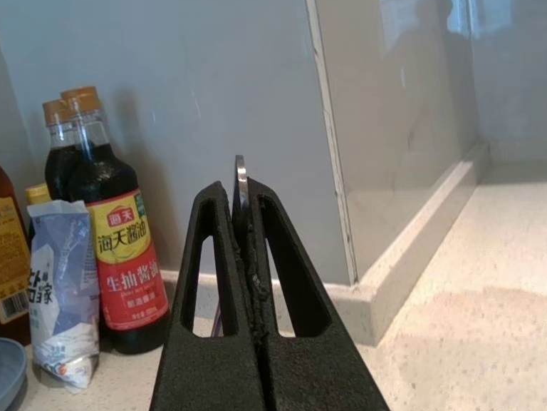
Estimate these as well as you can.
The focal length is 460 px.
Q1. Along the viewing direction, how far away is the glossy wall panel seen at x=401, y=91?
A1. about 52.5 cm

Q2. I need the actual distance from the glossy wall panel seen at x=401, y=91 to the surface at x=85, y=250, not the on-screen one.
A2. about 36.8 cm

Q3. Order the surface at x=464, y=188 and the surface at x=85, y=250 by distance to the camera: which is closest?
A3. the surface at x=85, y=250

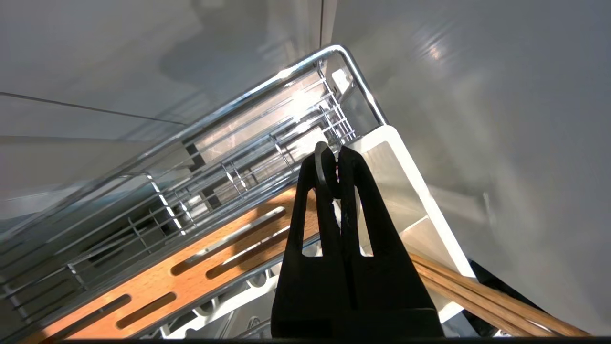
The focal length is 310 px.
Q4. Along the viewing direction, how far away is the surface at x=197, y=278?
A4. about 27.6 cm

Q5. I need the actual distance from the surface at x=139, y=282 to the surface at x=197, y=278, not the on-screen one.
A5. about 5.6 cm

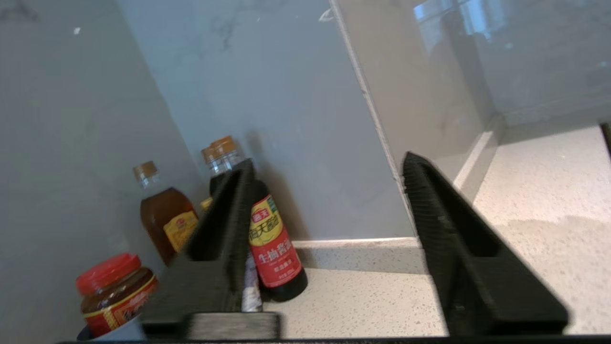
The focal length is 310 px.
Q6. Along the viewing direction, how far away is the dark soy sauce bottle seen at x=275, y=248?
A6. about 44.6 cm

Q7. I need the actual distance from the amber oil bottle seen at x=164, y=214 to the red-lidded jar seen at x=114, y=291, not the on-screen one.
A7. about 14.8 cm

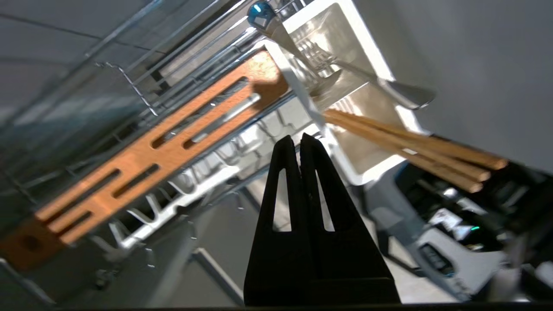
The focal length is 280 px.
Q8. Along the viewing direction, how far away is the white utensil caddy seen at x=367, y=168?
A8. about 24.9 cm

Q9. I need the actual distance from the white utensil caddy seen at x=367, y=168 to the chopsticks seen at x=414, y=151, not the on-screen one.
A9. about 4.2 cm

